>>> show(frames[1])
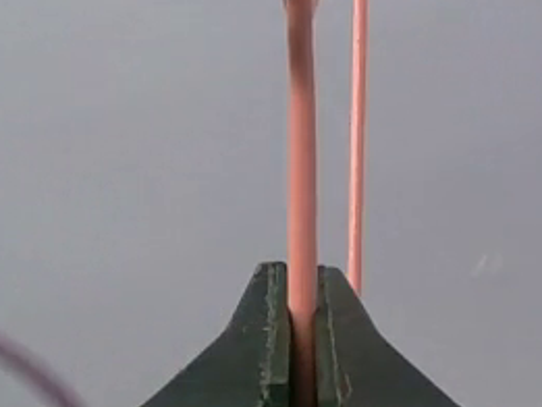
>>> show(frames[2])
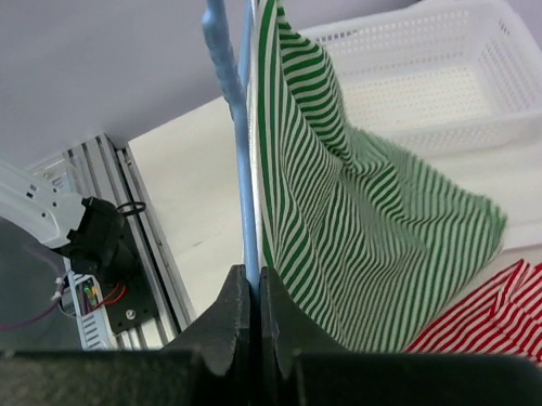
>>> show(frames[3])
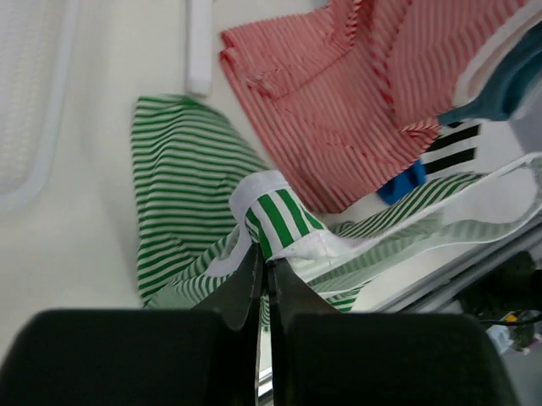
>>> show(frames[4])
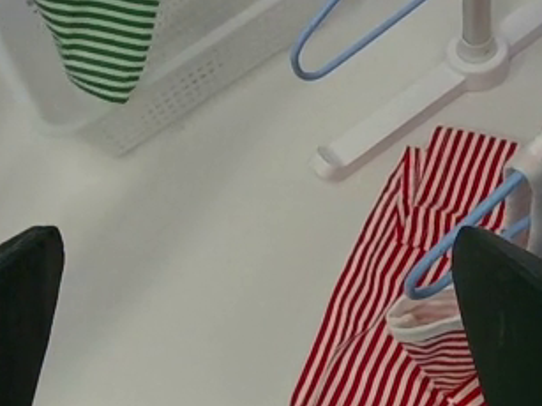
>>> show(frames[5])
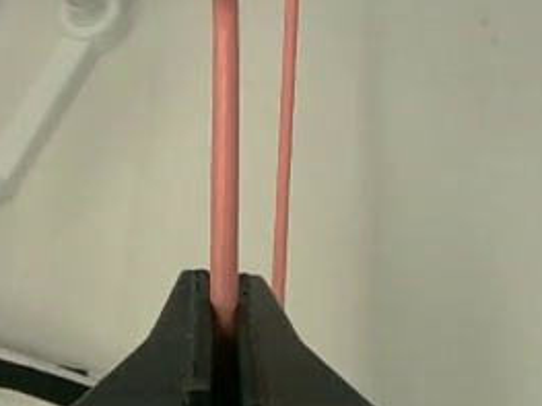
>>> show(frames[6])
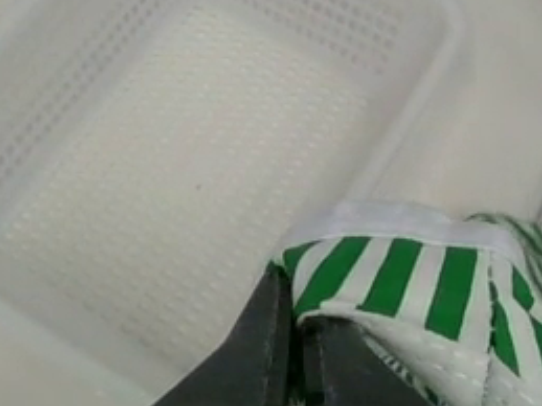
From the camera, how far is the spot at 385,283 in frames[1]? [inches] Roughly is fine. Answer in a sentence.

Looking through the camera, the spot at 385,283 in frames[1] is about 29 in away.

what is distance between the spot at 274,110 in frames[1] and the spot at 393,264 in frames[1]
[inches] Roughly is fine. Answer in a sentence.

A string stretched from the spot at 274,110 in frames[1] to the spot at 393,264 in frames[1] would measure 7 in.

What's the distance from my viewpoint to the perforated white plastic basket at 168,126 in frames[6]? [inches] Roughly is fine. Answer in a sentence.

Relative to the camera, the perforated white plastic basket at 168,126 in frames[6] sits at a depth of 25 in.

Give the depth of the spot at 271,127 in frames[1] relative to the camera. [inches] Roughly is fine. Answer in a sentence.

From the lens, the spot at 271,127 in frames[1] is about 28 in away.

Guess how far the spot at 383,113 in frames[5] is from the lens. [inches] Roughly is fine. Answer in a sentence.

In camera coordinates, the spot at 383,113 in frames[5] has a depth of 24 in.

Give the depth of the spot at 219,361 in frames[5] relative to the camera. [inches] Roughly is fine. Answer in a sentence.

Along the camera's viewing axis, the spot at 219,361 in frames[5] is 4 in out.

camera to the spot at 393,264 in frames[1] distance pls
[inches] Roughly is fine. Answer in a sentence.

The spot at 393,264 in frames[1] appears at a camera distance of 29 in.

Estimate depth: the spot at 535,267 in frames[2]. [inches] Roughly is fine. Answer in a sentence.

The spot at 535,267 in frames[2] sits 21 in from the camera.

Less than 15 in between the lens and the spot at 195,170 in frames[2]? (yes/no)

no

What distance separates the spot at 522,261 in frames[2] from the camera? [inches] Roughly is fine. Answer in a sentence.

Relative to the camera, the spot at 522,261 in frames[2] sits at a depth of 21 in.

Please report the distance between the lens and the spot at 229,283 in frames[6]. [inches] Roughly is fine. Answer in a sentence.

The depth of the spot at 229,283 in frames[6] is 23 in.

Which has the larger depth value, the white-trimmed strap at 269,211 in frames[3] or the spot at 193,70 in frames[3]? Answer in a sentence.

Between the white-trimmed strap at 269,211 in frames[3] and the spot at 193,70 in frames[3], the greater distance from the camera belongs to the spot at 193,70 in frames[3].

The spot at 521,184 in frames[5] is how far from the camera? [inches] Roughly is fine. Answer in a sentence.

Along the camera's viewing axis, the spot at 521,184 in frames[5] is 23 in out.

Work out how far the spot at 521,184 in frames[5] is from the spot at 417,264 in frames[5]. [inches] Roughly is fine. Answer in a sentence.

The distance from the spot at 521,184 in frames[5] to the spot at 417,264 in frames[5] is 4 in.

